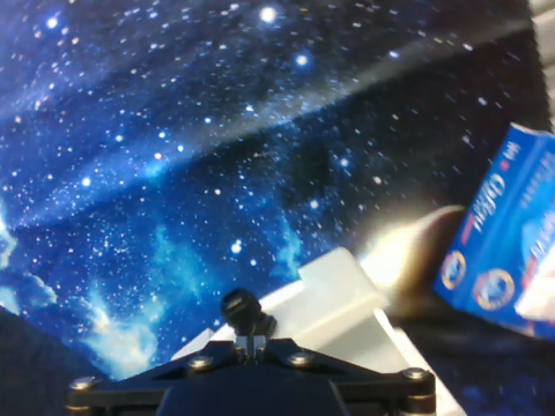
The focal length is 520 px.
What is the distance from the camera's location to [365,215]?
0.41 m

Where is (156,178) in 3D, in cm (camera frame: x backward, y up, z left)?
(-37.9, 2.1, 8.3)

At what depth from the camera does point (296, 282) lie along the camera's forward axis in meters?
0.40

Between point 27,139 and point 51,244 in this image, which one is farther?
point 51,244

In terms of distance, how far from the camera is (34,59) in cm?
34.5

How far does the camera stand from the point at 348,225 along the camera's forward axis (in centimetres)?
40.9

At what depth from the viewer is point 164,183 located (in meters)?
0.38

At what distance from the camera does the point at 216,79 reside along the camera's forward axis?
36.5 cm

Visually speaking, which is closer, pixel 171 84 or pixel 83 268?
pixel 171 84

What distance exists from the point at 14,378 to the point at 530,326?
378 mm

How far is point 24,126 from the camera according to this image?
35.6cm

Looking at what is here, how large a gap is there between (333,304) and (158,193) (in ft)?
0.46

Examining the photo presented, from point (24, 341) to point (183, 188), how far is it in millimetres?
161

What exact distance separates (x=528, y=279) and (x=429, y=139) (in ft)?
0.39

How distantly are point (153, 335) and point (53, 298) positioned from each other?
0.08 meters

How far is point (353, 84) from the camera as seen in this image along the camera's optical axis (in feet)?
1.24

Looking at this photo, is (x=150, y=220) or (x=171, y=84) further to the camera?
(x=150, y=220)

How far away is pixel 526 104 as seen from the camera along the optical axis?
1.325 ft

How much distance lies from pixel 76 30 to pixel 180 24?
0.06 meters

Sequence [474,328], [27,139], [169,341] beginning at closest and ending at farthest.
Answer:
[27,139], [169,341], [474,328]

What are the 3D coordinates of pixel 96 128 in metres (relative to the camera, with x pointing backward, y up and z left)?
(-0.363, 0.052, 0.120)

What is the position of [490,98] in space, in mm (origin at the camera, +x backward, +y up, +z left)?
(-398, 77, -150)

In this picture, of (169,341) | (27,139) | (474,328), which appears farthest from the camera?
(474,328)
